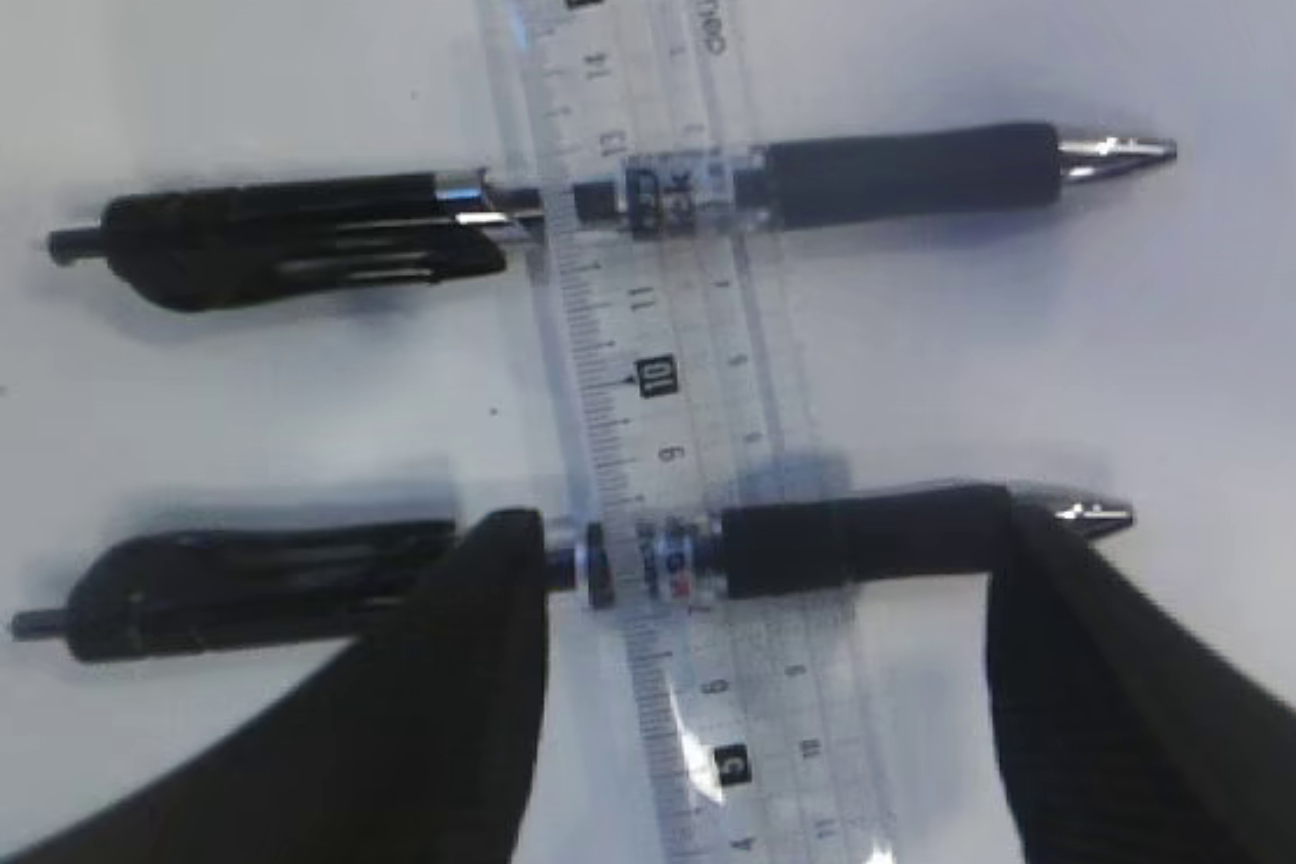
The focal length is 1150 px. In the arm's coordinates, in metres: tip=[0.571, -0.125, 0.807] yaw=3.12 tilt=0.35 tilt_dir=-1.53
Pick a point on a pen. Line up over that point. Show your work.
Pen: pixel (211, 248)
Going straight down, the gripper lands at: (771, 523)
Offset right in the picture ≈ -0.073 m
Offset up in the picture ≈ 0.035 m
Picture right, in the arm's axes = (cos(yaw), sin(yaw)) = (cos(3.12), sin(3.12)) = (-1.000, 0.022)
Picture up, in the arm's axes = (-sin(yaw), cos(yaw)) = (-0.022, -1.000)
Move = offset right · picture right + offset up · picture up = -0.073 · (-1.000, 0.022) + 0.035 · (-0.022, -1.000) = (0.072, -0.037) m
Goal = tip + move = (0.571, -0.125) + (0.072, -0.037) = (0.643, -0.162) m
Length of the move = √(0.072² + (-0.037)²) = 0.081 m
Lined up to begin with (within 0.02 m)? 0.081 ≥ 0.02, so no
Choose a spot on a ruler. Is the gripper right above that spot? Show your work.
Ruler: pixel (615, 45)
Going straight down, the gripper lands at: (771, 523)
Offset right in the picture ≈ -0.021 m
Offset up in the picture ≈ 0.062 m
Picture right, in the arm's axes = (cos(yaw), sin(yaw)) = (cos(3.12), sin(3.12)) = (-1.000, 0.022)
Picture up, in the arm's axes = (-sin(yaw), cos(yaw)) = (-0.022, -1.000)
Move = offset right · picture right + offset up · picture up = -0.021 · (-1.000, 0.022) + 0.062 · (-0.022, -1.000) = (0.020, -0.062) m
Goal = tip + move = (0.571, -0.125) + (0.020, -0.062) = (0.591, -0.187) m
Length of the move = √(0.020² + (-0.062)²) = 0.065 m
Lined up (within 0.02 m)? 0.065 ≥ 0.02, so no
